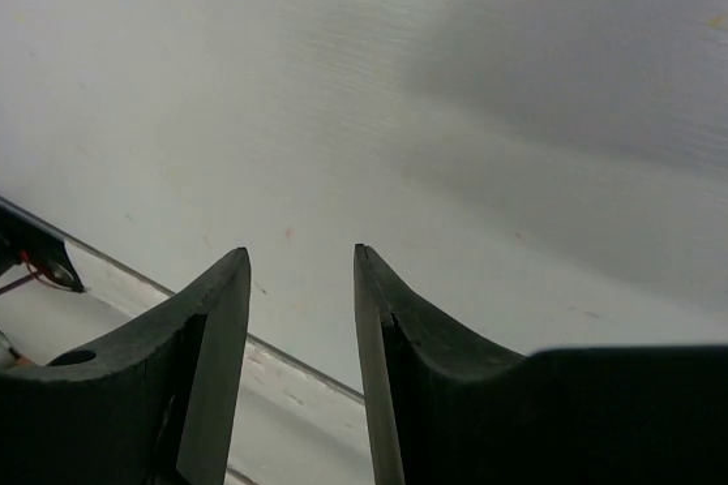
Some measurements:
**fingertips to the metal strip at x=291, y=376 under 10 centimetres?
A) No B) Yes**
A) No

